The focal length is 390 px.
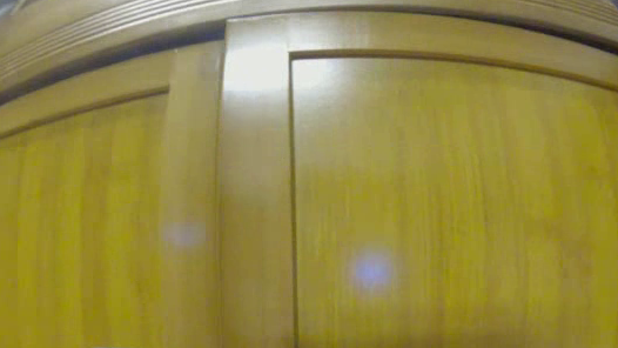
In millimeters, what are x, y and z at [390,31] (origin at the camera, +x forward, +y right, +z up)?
(194, 44, 94)

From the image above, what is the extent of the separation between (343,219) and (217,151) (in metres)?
0.070

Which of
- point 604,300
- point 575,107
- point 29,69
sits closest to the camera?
point 604,300

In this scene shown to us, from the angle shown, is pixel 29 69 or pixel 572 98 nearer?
pixel 572 98

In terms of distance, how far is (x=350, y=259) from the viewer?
0.155 meters

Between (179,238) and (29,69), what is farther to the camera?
(29,69)

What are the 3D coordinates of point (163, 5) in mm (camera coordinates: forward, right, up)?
(215, -91, 136)

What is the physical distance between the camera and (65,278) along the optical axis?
0.171 metres

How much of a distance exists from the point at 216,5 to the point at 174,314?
7.96 inches

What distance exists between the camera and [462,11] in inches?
7.61

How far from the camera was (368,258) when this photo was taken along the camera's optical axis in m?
0.155

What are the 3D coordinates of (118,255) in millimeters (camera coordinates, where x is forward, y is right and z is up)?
(171, -98, -42)

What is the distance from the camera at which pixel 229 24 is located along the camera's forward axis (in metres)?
0.205

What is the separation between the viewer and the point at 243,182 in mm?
169

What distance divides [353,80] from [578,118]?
125 mm

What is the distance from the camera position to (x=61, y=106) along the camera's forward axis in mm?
207

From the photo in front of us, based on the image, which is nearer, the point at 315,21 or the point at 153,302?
the point at 153,302

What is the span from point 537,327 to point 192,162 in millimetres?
186

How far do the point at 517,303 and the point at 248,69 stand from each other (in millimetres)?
184

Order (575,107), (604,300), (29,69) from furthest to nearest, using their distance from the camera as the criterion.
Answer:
(29,69) → (575,107) → (604,300)

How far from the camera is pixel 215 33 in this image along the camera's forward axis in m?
0.211

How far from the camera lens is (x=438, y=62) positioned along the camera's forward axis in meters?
0.185

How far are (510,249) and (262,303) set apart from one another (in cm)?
11.5
